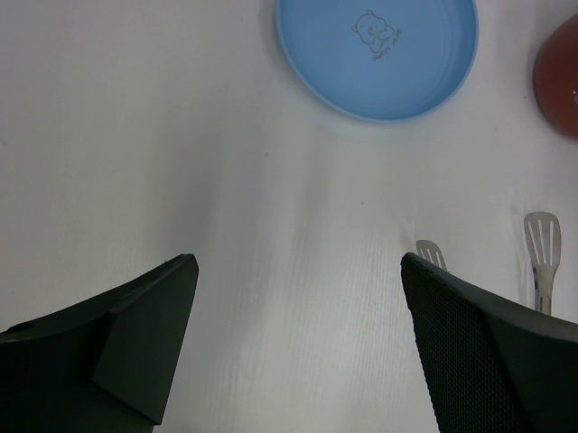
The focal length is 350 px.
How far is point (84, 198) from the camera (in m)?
0.306
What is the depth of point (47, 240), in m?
0.300
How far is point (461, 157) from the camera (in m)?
0.360
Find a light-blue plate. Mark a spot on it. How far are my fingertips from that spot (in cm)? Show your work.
Where the fingertips would meet: pixel (295, 262), depth ≈ 14.9 cm
Light-blue plate: pixel (384, 60), depth ≈ 34.8 cm
Forward = object depth − fingertip depth = 34.8 − 14.9 = 19.9 cm
Right of the fingertips ≈ 8.9 cm
Down from the fingertips ≈ -17.4 cm
Total distance = √(forward² + right² + down²) = √(19.9² + 8.9² + (-17.4)²) = 27.9 cm
